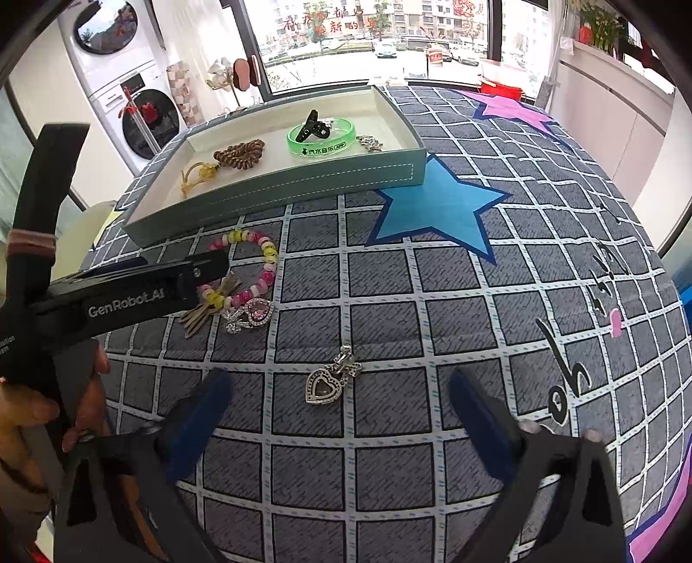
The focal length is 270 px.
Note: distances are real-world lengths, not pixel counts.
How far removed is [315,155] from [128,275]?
8.28 inches

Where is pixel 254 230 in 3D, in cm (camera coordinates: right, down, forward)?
(-6.7, -5.2, 20.0)

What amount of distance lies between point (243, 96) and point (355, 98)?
1734mm

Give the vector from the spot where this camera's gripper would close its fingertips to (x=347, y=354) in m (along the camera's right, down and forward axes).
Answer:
(0.003, -0.006, 0.007)

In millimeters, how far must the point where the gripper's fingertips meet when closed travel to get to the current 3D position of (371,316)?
35

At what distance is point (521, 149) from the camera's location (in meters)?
0.22

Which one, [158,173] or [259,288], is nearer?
[259,288]

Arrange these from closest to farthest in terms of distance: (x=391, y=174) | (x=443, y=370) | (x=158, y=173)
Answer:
(x=443, y=370) < (x=391, y=174) < (x=158, y=173)

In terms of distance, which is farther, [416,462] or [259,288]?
[259,288]

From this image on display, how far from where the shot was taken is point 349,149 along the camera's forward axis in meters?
0.24

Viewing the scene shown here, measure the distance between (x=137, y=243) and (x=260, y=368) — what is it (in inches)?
8.08

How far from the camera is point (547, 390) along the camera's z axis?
10.7 centimetres

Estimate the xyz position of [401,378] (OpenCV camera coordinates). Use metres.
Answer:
(0.031, 0.042, 0.128)

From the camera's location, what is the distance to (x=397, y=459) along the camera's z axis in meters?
0.11

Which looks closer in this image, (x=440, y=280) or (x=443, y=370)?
(x=443, y=370)

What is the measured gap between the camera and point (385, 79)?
131.1 cm

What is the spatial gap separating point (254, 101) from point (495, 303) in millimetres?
2106

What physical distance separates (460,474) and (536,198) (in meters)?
0.22

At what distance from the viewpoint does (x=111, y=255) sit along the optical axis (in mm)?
235

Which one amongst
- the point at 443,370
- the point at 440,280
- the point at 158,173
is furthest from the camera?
the point at 158,173

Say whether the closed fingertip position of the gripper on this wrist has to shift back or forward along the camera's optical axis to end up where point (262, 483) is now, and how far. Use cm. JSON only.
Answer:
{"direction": "back", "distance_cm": 2.2}

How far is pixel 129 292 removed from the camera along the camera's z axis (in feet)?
0.29

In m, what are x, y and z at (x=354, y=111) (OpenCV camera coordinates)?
(0.020, -0.249, 0.296)

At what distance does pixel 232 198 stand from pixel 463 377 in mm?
201

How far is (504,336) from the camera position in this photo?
0.419ft

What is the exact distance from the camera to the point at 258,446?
0.389 feet

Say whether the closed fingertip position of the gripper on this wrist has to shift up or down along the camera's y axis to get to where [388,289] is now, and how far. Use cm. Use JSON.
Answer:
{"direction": "up", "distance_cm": 4.0}
